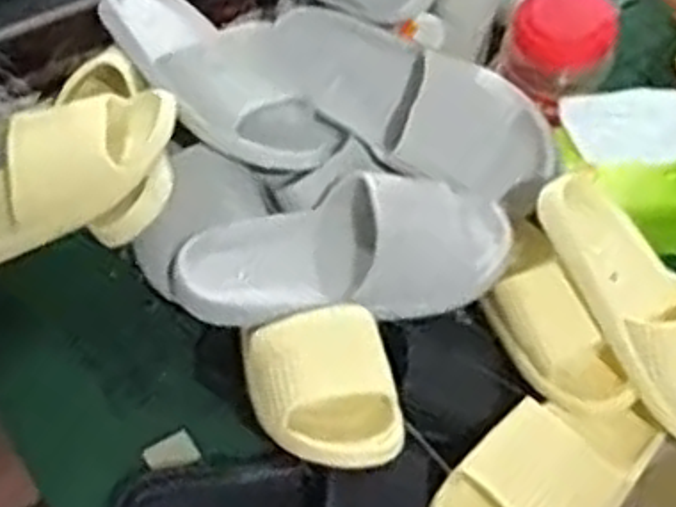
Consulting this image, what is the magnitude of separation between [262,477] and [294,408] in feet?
0.233

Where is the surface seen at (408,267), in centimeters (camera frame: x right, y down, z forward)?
(5.2, 1.1, 82.1)

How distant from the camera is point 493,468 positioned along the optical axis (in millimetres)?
777

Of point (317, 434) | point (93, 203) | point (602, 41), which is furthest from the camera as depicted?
point (602, 41)

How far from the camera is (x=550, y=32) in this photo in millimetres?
933

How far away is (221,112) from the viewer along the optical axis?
88.5cm

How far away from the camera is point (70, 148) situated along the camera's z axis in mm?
834

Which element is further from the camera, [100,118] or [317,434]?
[100,118]

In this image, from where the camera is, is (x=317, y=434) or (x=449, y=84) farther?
(x=449, y=84)

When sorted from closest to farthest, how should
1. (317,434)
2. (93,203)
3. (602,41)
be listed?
(317,434), (93,203), (602,41)

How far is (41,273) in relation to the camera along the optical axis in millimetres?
903

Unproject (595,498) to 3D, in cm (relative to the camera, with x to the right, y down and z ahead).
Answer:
(18.0, 17.3, 77.1)

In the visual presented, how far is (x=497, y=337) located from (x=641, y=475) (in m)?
0.145

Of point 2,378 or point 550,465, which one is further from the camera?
point 2,378

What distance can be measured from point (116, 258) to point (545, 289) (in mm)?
350

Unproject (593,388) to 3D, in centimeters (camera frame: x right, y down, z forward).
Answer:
(19.0, 10.1, 82.0)

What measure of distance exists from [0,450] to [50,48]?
0.368 m

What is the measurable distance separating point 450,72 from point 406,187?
0.128m

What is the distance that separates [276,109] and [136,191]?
0.137m

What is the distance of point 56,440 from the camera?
844mm

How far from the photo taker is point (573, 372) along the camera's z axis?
0.824 meters

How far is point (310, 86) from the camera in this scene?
92.8 cm

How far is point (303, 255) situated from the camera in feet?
2.768
